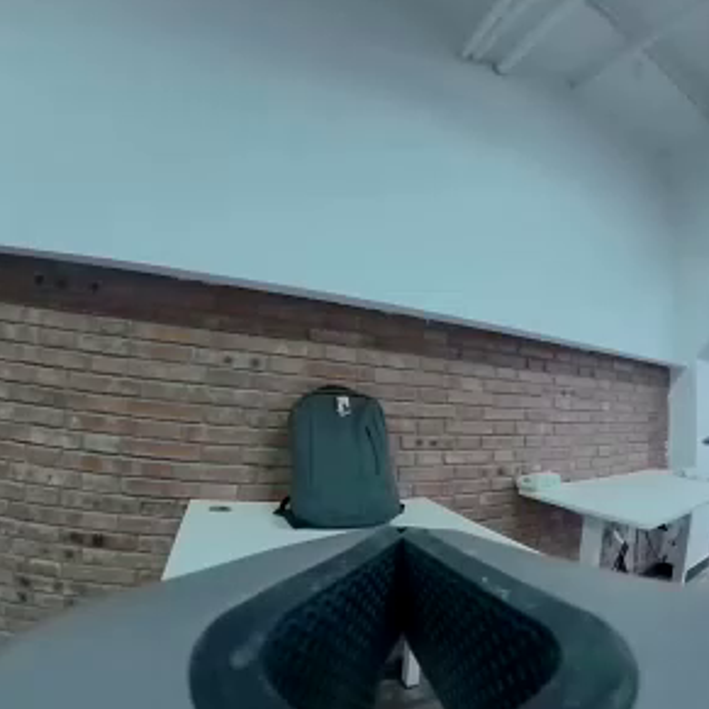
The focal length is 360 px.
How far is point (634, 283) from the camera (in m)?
1.821
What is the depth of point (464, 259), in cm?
132.9
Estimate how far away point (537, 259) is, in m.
1.496
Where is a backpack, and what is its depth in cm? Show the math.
Pixel: (344, 476)
Edge pixels: (293, 456), (391, 456)
Apparent size = 391 - 293 = 98 px
True size ~ 27.2 cm
Depth = focal length * true size / apparent size = 360 * 27.2 / 98 = 99.9 cm
